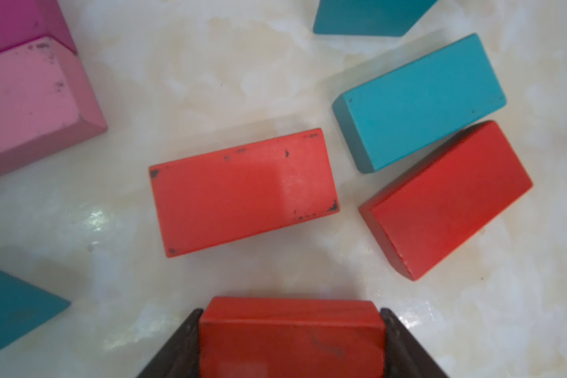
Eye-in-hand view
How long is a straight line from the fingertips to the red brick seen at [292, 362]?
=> 1.6 centimeters
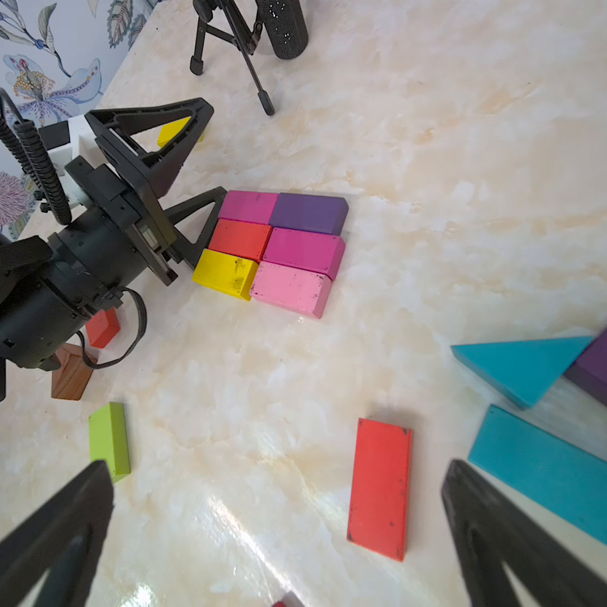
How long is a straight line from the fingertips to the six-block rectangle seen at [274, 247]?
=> 20.0 centimeters
